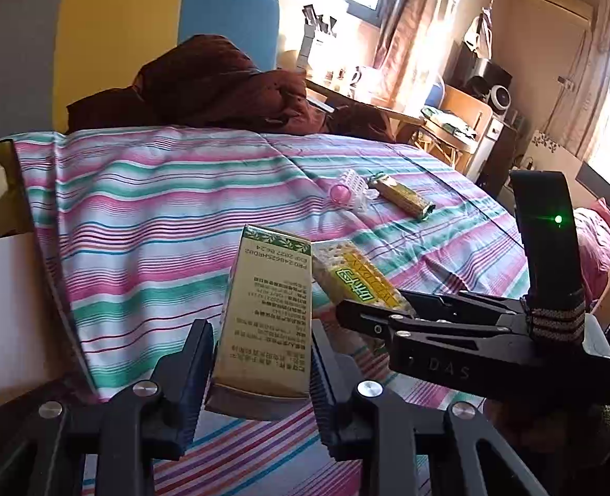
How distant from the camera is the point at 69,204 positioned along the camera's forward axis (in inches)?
9.07

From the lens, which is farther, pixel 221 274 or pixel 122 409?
pixel 221 274

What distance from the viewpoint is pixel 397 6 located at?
1.338 metres

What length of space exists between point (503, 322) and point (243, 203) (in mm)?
264

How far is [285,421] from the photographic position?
0.518ft

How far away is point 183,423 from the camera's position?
66 millimetres

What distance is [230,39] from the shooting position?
0.864 metres

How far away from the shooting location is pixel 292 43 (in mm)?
1277

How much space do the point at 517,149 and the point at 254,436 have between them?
3130mm

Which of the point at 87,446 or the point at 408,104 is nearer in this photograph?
the point at 87,446

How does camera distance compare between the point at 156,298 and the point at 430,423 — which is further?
the point at 156,298

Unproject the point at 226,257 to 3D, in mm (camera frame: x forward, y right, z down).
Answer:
(250, -62, 8)

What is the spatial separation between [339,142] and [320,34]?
0.899m

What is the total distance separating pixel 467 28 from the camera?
1540mm

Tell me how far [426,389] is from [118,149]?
1.316 ft

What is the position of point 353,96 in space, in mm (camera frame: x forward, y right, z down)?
(1440, 260, -737)

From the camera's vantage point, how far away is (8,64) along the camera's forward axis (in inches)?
18.80

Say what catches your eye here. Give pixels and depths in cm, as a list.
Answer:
- brown garment (210, 86): 43.0 cm
- striped cloth (185, 212): 27.8 cm
